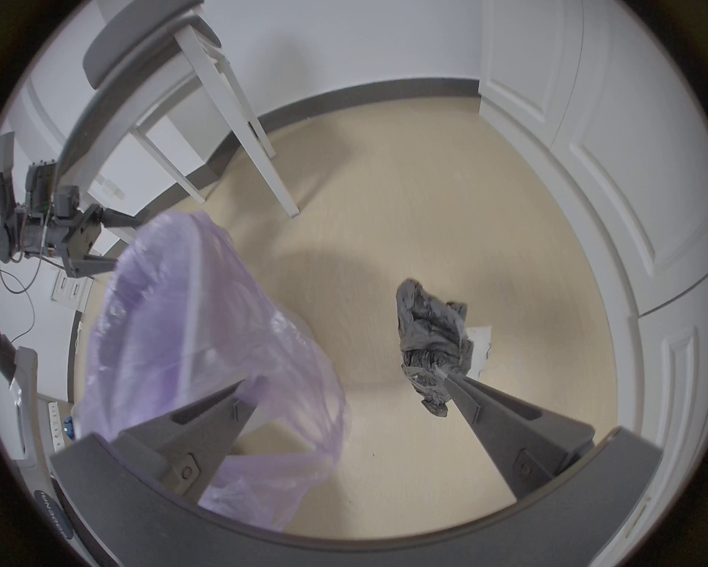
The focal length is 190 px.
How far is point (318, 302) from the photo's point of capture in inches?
13.08

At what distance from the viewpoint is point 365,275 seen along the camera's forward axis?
33.3 cm

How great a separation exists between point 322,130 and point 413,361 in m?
0.79

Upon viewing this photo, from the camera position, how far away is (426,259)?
32.0 cm

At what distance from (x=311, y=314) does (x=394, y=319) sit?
141 mm

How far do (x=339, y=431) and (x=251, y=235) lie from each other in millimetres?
461

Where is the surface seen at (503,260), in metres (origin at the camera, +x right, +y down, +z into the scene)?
(0.269, -0.042, 0.287)

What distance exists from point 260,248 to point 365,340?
317 millimetres

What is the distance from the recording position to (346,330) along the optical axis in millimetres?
303

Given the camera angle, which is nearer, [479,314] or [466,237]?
[479,314]

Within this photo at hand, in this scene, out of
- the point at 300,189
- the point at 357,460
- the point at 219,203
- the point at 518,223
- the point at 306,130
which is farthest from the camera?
the point at 306,130

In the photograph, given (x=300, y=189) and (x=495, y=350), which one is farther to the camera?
(x=300, y=189)

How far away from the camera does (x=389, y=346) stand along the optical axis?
0.28 m

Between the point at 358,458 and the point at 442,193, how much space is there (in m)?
0.51

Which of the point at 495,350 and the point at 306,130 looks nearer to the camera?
the point at 495,350

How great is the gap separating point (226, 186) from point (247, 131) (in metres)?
0.48

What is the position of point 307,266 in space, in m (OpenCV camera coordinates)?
(-0.090, -0.034, 0.365)

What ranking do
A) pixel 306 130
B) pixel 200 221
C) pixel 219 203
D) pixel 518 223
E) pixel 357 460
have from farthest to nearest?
1. pixel 306 130
2. pixel 219 203
3. pixel 518 223
4. pixel 357 460
5. pixel 200 221

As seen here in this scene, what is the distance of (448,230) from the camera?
1.089 feet

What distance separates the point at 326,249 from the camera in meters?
0.37

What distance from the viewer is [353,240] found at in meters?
0.37

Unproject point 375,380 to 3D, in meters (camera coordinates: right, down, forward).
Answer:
(0.033, 0.143, 0.264)

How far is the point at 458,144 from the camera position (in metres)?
0.43
